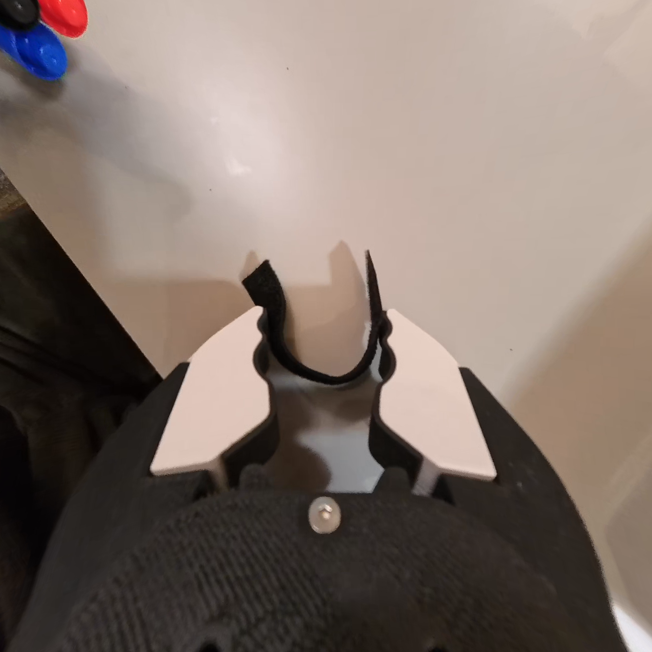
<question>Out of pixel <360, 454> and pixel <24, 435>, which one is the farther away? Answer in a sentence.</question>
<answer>For pixel <360, 454> versus pixel <24, 435>, the deeper object is pixel <24, 435>.</answer>
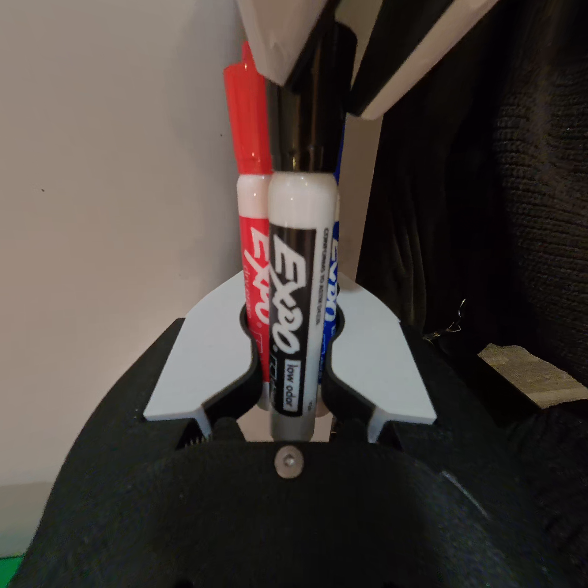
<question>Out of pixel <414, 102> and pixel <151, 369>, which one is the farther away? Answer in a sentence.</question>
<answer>For pixel <414, 102> versus pixel <151, 369>, the deeper object is pixel <414, 102>.</answer>
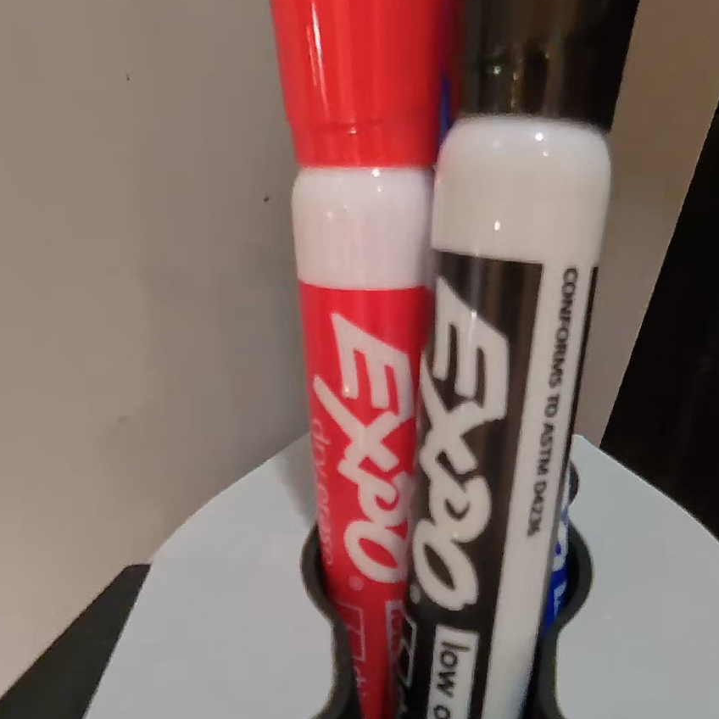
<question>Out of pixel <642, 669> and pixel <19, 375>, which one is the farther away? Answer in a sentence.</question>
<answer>For pixel <642, 669> versus pixel <19, 375>, the deeper object is pixel <19, 375>.</answer>
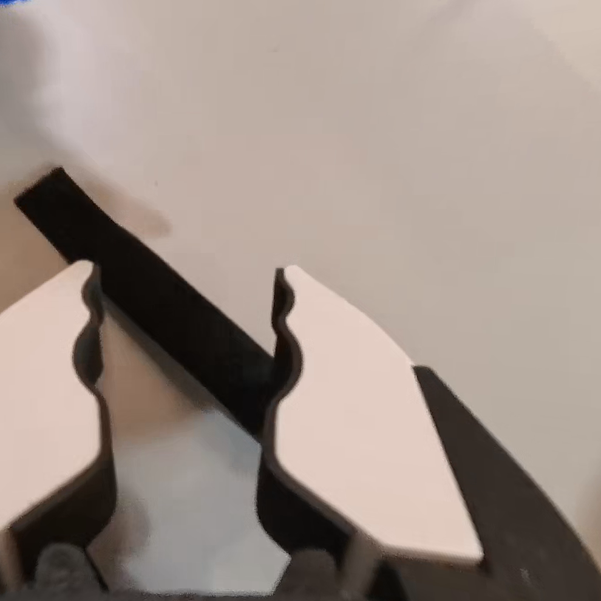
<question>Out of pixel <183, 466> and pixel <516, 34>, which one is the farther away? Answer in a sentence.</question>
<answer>For pixel <183, 466> versus pixel <516, 34>, the deeper object is pixel <516, 34>.</answer>
